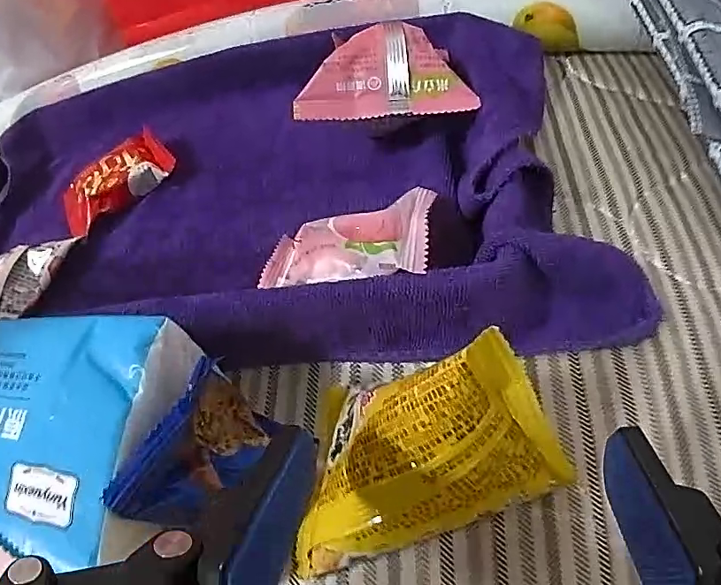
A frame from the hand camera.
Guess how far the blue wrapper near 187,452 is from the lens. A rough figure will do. 14 centimetres
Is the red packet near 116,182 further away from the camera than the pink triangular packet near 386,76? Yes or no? Yes
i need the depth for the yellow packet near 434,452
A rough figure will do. 13 centimetres
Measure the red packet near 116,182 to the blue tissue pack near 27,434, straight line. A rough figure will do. 17 centimetres
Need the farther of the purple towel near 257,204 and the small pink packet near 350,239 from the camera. The purple towel
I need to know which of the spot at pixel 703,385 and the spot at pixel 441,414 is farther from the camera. The spot at pixel 703,385
